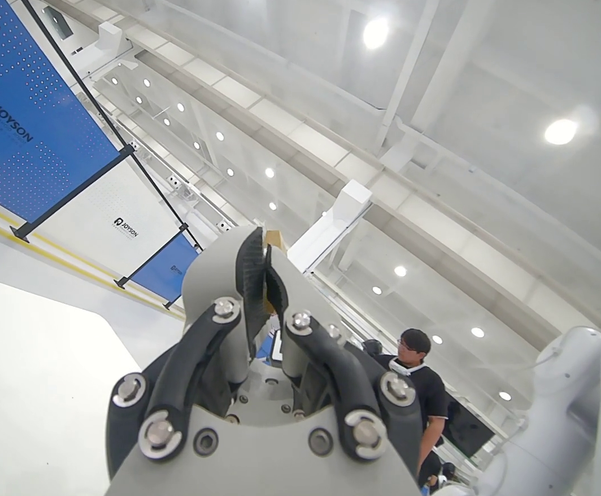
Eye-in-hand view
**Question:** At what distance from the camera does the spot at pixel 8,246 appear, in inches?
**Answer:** 61

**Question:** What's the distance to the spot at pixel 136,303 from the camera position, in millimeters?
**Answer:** 3080

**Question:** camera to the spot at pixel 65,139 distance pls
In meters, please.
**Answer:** 1.72

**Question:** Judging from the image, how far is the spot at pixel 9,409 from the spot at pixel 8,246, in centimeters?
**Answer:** 212

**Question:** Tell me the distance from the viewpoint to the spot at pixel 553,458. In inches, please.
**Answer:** 11

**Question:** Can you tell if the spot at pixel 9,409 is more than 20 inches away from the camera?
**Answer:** no

